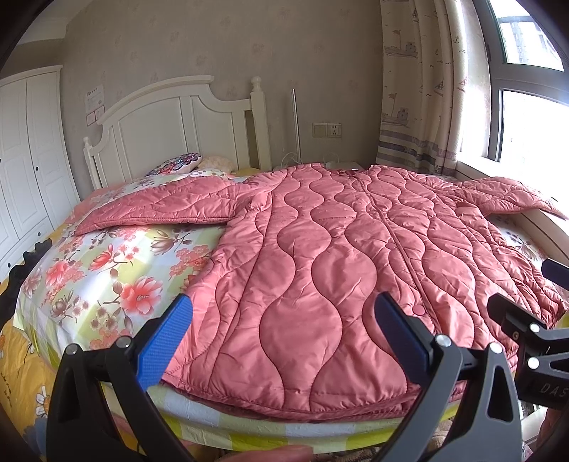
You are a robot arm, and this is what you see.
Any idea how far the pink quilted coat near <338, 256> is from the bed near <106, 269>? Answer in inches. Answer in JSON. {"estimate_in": 14.0}
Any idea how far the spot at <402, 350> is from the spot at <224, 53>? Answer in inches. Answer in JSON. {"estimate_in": 58.7}
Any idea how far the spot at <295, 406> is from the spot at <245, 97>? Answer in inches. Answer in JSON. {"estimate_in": 53.9}
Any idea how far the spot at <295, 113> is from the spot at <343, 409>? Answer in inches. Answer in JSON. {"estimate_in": 49.8}
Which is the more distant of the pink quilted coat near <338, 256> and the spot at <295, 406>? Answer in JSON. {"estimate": "pink quilted coat near <338, 256>"}
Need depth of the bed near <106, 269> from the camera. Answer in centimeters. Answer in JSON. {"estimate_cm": 26.5}
